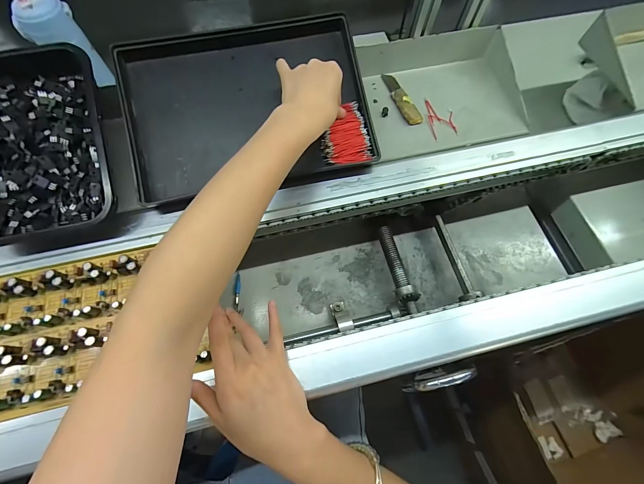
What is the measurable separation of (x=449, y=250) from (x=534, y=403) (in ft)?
2.798

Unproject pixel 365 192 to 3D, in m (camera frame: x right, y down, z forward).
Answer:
(0.055, -0.062, 0.369)

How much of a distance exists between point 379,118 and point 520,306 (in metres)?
0.294

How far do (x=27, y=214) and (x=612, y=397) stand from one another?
1.428 metres

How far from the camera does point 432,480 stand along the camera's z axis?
869 millimetres

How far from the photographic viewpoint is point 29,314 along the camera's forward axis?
31.0 centimetres

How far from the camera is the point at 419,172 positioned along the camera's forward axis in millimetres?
377

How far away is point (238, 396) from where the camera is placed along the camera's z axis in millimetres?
240

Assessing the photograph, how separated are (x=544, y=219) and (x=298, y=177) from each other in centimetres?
48.4

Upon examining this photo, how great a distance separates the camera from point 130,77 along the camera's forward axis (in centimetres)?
36.1

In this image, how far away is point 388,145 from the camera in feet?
1.269

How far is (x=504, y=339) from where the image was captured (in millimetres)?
294

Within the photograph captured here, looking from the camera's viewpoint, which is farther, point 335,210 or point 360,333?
point 335,210

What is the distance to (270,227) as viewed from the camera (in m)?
0.364

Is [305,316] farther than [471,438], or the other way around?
[471,438]

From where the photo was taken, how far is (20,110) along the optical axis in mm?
325

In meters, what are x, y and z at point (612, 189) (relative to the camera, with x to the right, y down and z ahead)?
(0.560, -0.101, 0.563)

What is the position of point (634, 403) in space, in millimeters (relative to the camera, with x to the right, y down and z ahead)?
(903, 467, 844)

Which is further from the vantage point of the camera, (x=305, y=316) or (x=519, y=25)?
(x=519, y=25)

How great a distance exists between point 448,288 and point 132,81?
505 millimetres

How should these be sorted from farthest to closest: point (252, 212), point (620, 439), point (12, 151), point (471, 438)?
point (620, 439) > point (471, 438) > point (12, 151) > point (252, 212)

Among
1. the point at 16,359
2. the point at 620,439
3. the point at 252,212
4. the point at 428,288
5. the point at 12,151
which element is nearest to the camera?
the point at 252,212

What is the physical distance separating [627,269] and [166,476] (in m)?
0.489
